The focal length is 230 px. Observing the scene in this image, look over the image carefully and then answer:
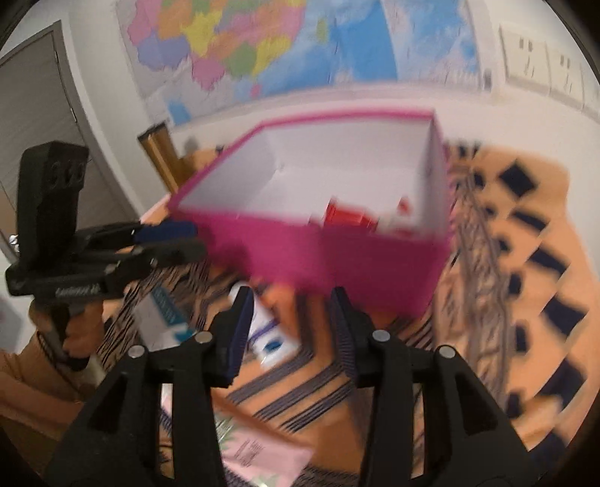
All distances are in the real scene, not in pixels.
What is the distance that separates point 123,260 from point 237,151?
0.888 ft

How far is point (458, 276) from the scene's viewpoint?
186 mm

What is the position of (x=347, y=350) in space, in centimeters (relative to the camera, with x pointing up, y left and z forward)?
(-4.5, -2.2, 8.0)

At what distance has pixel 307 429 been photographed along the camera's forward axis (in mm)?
131

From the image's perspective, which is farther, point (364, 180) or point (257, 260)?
point (364, 180)

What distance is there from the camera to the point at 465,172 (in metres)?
0.266

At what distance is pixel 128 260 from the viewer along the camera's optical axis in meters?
0.119

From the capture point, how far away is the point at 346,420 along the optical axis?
0.424 ft

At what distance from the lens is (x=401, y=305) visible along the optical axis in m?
0.170

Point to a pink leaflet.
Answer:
(259, 453)

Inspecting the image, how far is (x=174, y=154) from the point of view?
49.3 cm

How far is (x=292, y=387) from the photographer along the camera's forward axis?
16.3cm

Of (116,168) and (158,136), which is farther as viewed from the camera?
(116,168)

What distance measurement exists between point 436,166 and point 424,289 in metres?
0.158

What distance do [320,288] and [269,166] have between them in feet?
0.924

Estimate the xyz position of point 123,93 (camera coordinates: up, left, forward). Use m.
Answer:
(0.563, 0.667, 0.605)

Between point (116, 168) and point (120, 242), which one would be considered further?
point (116, 168)

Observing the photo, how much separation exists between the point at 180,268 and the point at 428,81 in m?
0.464
